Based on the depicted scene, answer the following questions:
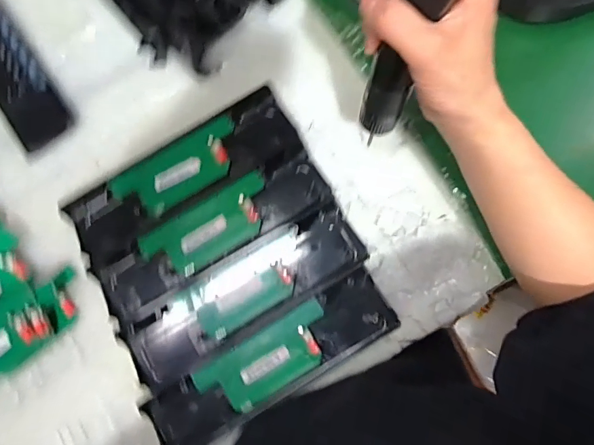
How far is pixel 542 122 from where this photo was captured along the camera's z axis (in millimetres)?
540

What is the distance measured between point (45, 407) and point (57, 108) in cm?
31.1

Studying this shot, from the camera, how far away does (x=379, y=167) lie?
0.443 m

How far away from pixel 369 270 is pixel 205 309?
0.539 ft

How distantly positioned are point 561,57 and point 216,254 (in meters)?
0.452

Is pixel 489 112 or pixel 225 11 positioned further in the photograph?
pixel 225 11

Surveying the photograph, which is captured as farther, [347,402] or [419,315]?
[419,315]

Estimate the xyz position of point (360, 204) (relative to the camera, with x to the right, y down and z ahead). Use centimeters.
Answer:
(6.3, -1.8, 43.3)

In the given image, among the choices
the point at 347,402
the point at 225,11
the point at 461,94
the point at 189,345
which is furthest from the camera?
the point at 225,11

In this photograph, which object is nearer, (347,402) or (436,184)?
(347,402)

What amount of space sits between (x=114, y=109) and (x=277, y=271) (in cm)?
24.8

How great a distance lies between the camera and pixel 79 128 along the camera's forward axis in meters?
0.459

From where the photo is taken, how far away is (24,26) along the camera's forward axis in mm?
484

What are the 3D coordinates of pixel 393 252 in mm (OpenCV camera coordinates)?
(94, 29, 419)

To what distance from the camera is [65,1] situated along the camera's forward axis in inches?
18.86

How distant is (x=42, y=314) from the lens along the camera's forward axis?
15.83 inches

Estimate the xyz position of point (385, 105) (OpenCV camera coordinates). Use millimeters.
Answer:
(69, -92, 339)

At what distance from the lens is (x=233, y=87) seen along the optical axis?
453 mm

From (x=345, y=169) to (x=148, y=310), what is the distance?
24.1 cm

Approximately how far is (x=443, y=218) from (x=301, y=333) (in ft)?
0.584

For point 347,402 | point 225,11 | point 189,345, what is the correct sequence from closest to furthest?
1. point 347,402
2. point 189,345
3. point 225,11

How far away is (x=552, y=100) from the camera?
1.731 ft

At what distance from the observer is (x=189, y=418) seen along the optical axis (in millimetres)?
396
